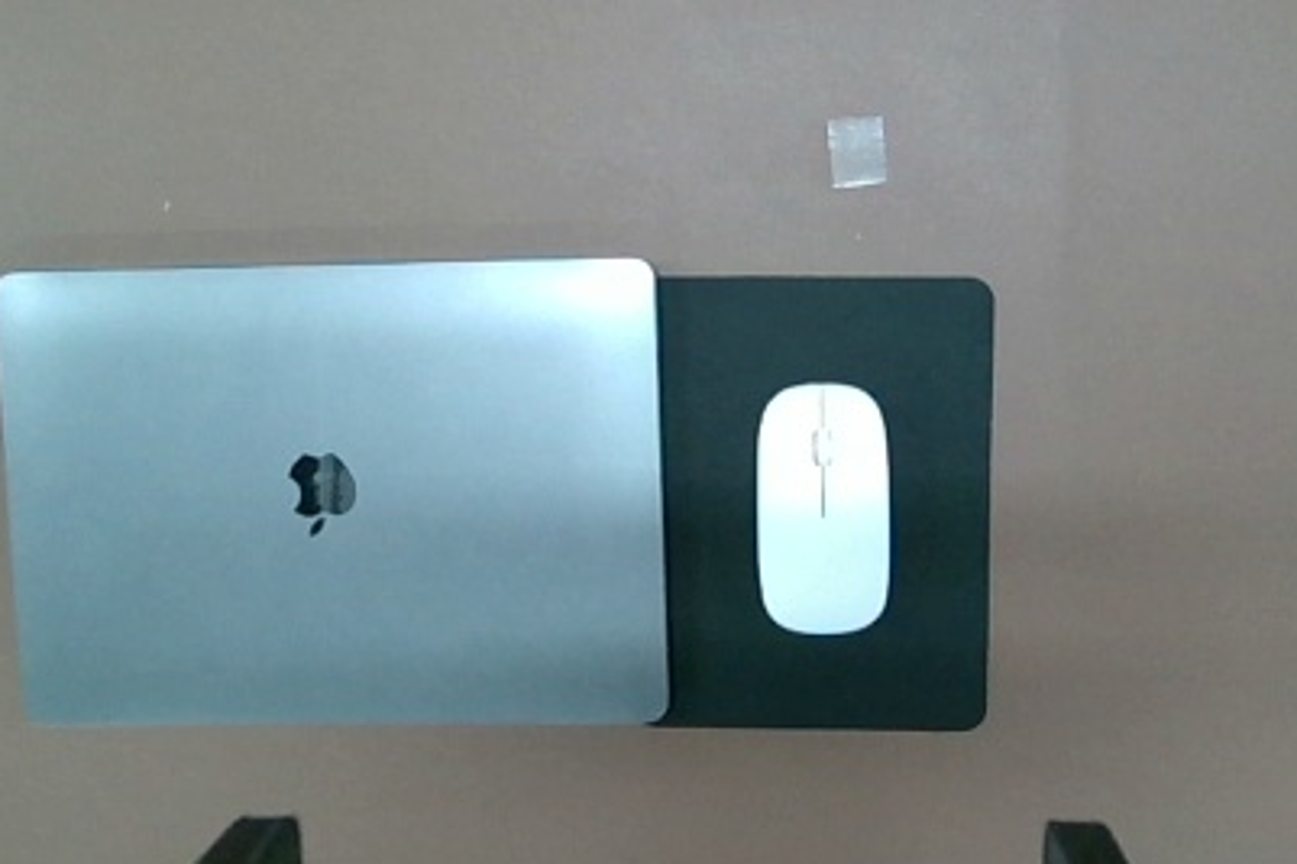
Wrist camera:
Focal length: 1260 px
Question: Asked which side of the laptop seen at x=325, y=493 the mouse seen at x=819, y=428 is on, which answer would be the truth, left or right?
Options: left | right
Answer: right

Question: A pointer held at the mouse seen at x=819, y=428 should indicate the laptop seen at x=325, y=493. Which way in the image does it aim horizontally, right or left?
Options: right | left
Answer: left

Question: Someone mistakenly called the smaller of these two the bigger one. Which did they call bigger, the laptop seen at x=325, y=493 or the mouse seen at x=819, y=428?
Options: the laptop | the mouse
Answer: the mouse

Question: On a crowded shelf, which would be easier to squeeze into a gap, the laptop seen at x=325, y=493 or the mouse seen at x=819, y=428?
Options: the laptop | the mouse
Answer: the mouse

